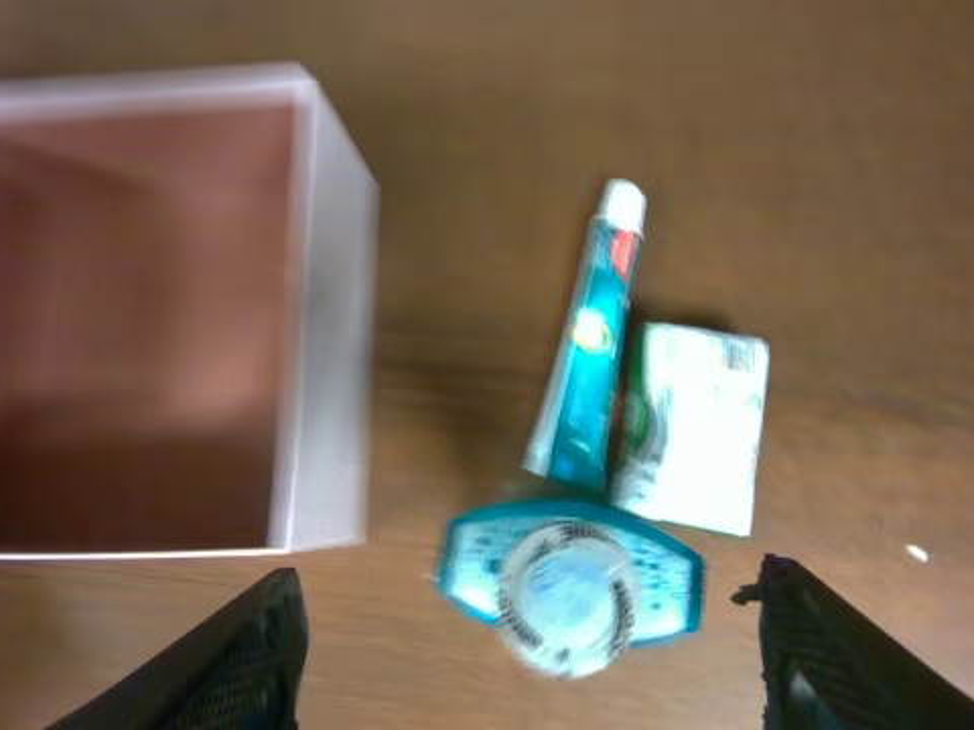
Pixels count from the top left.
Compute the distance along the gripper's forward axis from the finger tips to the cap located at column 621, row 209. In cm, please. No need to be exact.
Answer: Around 25 cm.
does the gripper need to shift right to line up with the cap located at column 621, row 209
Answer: Yep.
